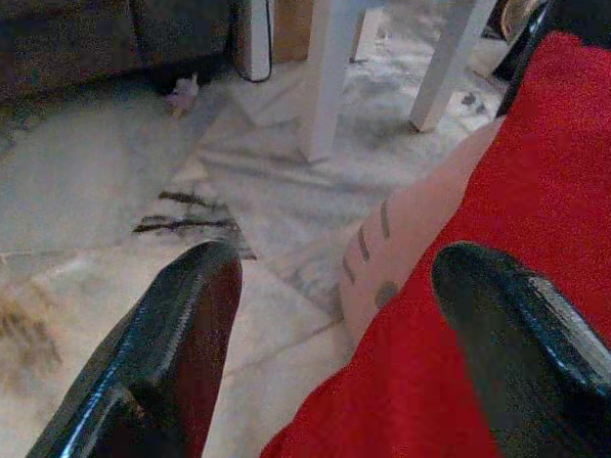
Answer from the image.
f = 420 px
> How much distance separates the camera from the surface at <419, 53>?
1.093 m
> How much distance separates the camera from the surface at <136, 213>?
0.701 m
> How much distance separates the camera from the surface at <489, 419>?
0.078 m
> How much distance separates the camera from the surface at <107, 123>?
0.818 m
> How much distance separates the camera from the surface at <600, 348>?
0.060 m
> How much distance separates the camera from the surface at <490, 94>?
1.023 m
